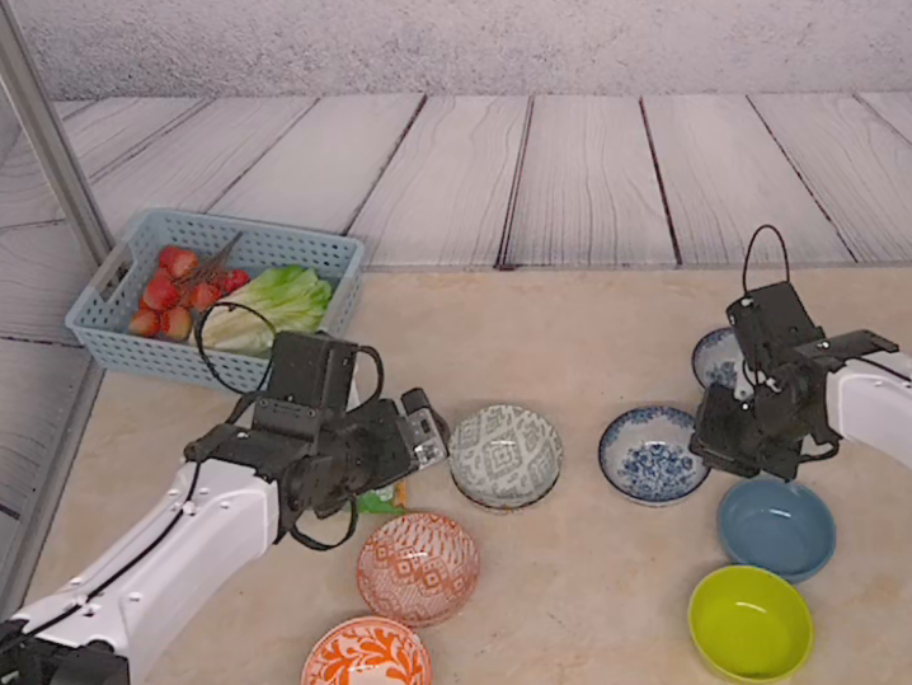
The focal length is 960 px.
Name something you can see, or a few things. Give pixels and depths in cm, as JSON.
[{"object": "red diamond pattern bowl", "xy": [417, 569], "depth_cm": 95.5}, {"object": "orange floral bowl", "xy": [367, 680], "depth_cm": 88.1}, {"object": "red strawberries", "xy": [179, 286], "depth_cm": 116.5}]
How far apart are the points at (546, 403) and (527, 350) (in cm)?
8.5
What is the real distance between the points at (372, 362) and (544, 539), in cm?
33.9
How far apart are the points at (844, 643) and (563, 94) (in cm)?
64.4
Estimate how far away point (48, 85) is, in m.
1.060
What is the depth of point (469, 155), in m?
1.144
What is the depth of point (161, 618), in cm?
51.2
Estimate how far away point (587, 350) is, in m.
1.161
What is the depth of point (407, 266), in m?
1.264
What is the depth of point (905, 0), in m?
0.995
